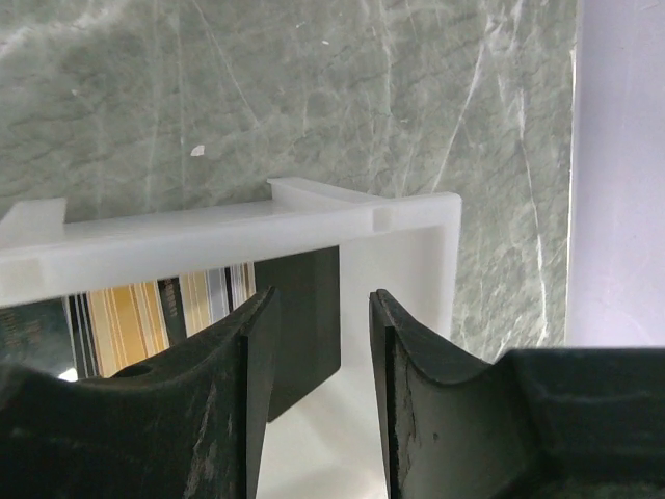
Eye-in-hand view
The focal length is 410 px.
By my estimate, the surface at (578, 317) is 423 millimeters from the camera.
The range from the camera to the surface at (574, 386) is 33 millimeters.
The surface at (175, 321) is at a depth of 176 millimeters.
From the camera's viewpoint, the farther of the surface at (191, 142) and the surface at (451, 112) is the surface at (451, 112).
